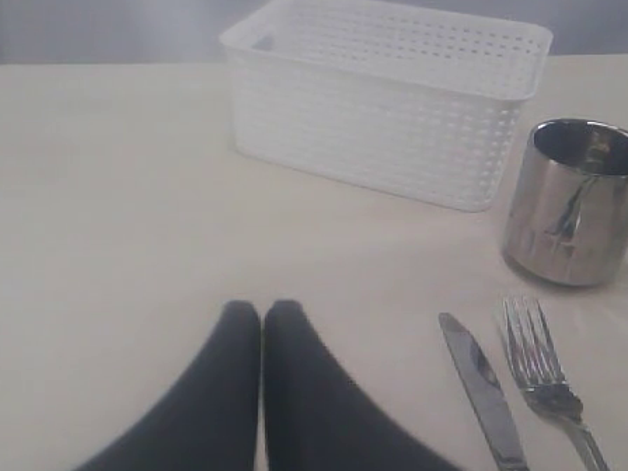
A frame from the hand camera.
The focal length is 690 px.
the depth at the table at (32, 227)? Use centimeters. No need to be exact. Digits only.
45
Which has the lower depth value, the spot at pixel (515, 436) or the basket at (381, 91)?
spot at pixel (515, 436)
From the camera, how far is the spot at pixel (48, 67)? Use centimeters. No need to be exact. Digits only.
66
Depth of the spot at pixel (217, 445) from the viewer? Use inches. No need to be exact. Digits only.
3
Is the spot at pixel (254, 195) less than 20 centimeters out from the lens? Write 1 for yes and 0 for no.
0
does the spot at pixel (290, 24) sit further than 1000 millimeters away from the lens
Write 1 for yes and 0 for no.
0
